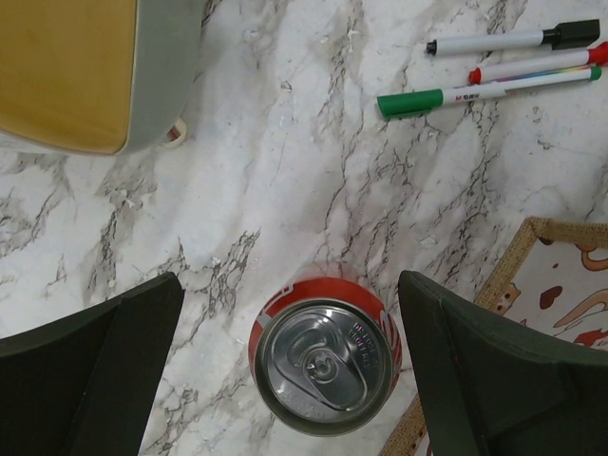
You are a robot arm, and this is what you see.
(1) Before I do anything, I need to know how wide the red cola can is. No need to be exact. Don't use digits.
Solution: six centimetres
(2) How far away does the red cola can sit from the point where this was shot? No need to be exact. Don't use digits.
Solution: fourteen centimetres
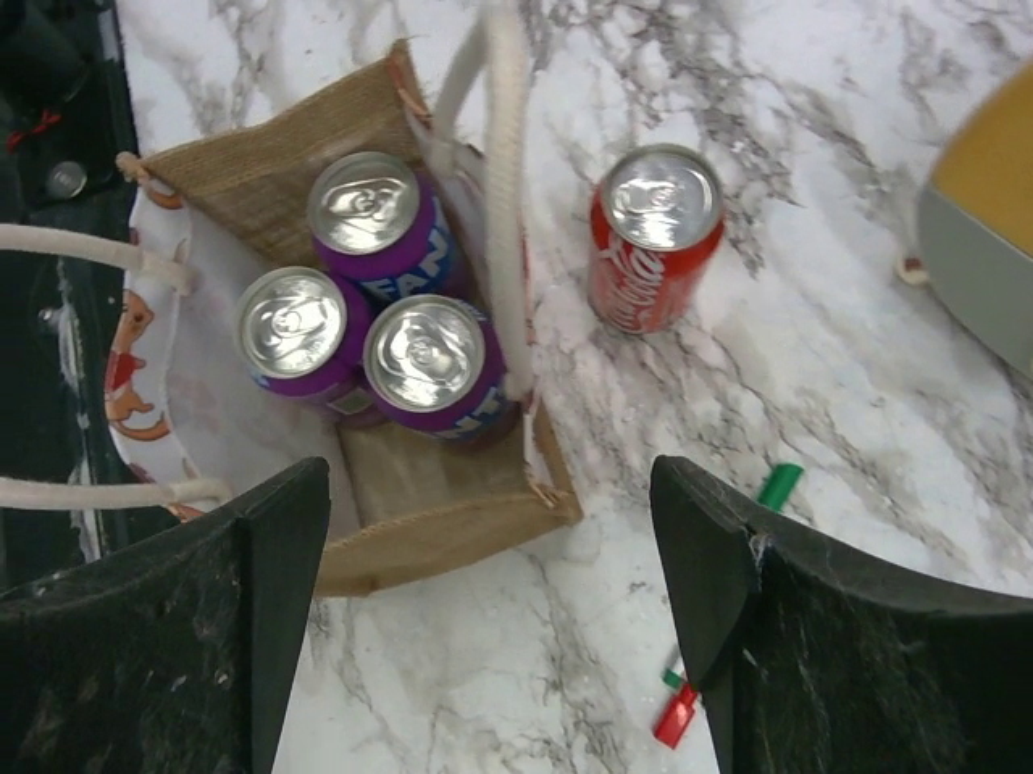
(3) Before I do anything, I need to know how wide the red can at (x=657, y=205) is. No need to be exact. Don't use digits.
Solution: six centimetres
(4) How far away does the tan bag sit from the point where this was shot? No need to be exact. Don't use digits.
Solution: twenty-three centimetres
